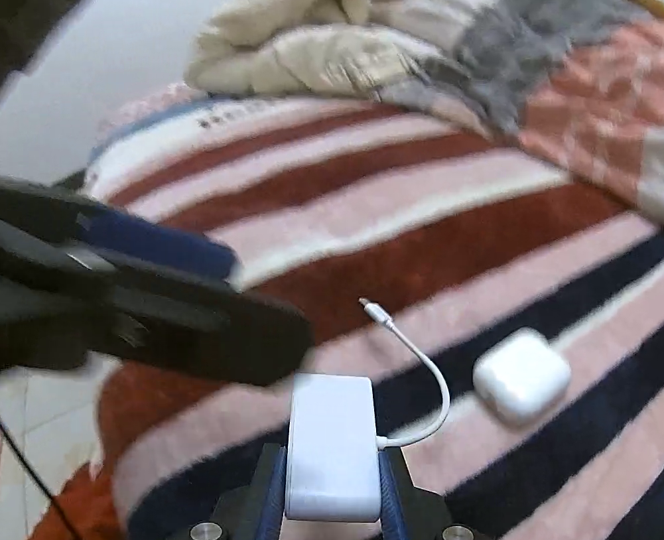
The surface at <489, 180> has a depth from the camera of 37.2cm.
The surface at <429, 81> has a depth from the camera of 52.6cm.
The surface at <115, 481> has a depth from the camera of 18.2cm.
The surface at <637, 142> has a depth from the camera of 32.3cm.
The surface at <454, 57> has a depth from the camera of 53.2cm.
The surface at <523, 226> has a depth from the camera of 31.1cm.
The range from the camera to the surface at <318, 333> is 23.3cm.
